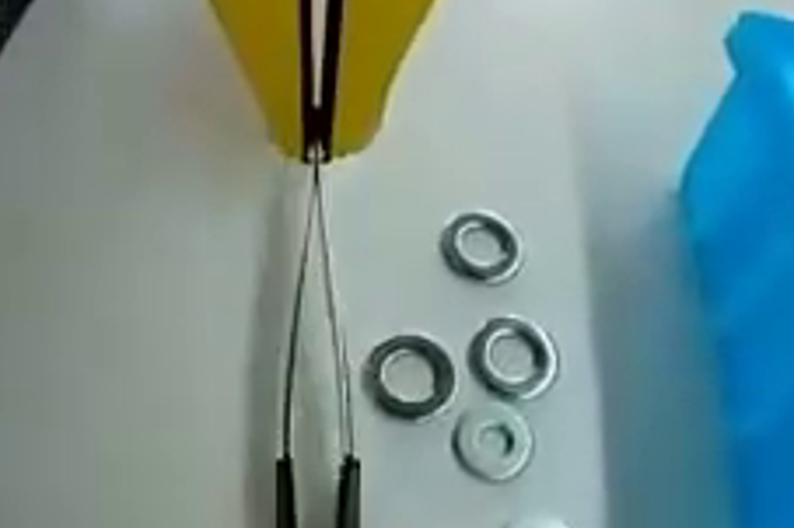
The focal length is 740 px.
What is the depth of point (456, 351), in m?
0.151
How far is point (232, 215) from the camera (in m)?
0.170
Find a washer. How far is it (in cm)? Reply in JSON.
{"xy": [533, 382], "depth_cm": 14.7}
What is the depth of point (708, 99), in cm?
20.8
